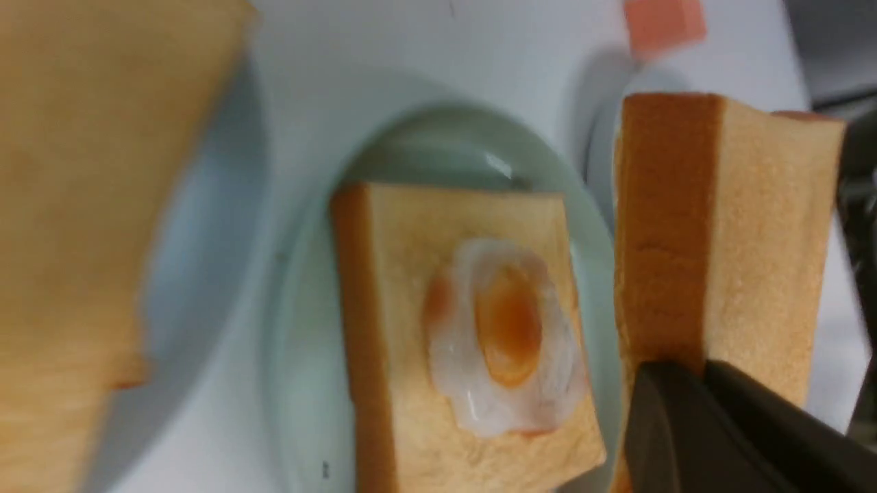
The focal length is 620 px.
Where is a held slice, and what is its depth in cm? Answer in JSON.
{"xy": [726, 225], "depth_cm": 10.9}
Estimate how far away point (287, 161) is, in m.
0.183
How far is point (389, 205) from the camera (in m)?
0.185
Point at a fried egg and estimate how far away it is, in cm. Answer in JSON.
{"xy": [507, 329], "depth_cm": 21.3}
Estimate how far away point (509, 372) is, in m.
0.211
